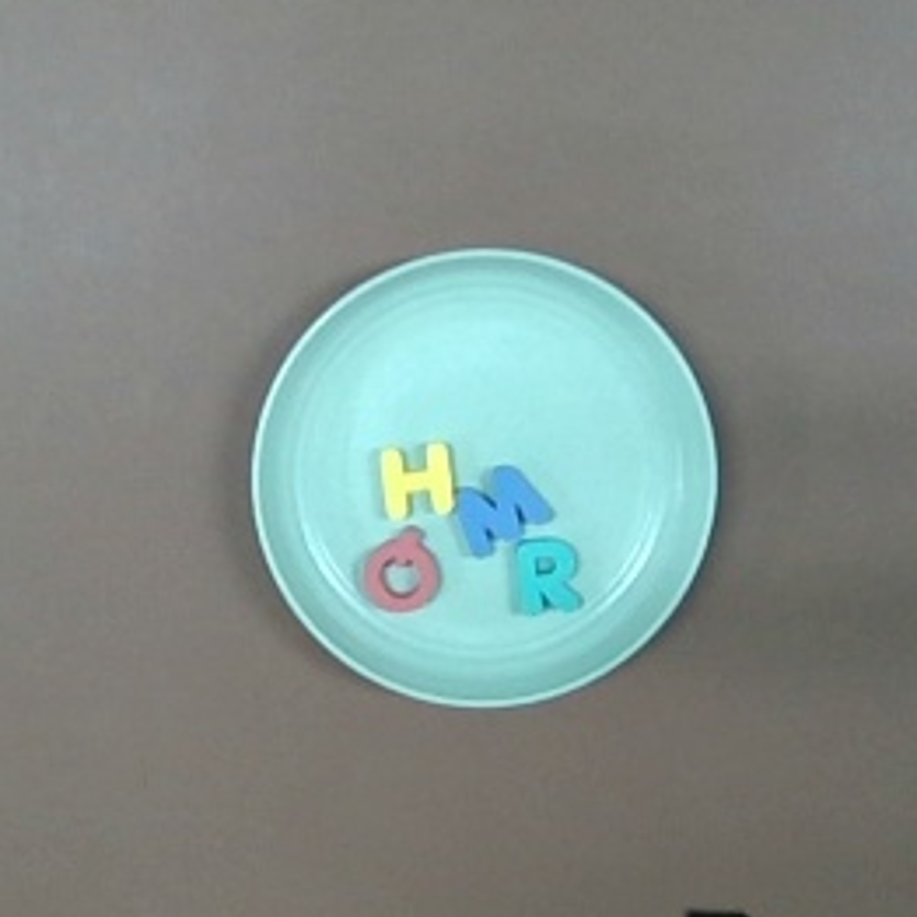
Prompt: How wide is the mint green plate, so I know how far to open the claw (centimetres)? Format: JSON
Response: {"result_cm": 19.9}

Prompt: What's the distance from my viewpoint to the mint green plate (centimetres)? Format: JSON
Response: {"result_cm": 59.7}

